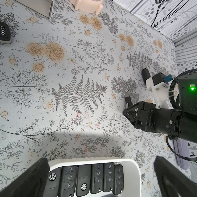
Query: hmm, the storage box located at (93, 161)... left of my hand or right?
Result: Left
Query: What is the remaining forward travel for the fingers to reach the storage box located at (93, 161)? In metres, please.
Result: 0.078m
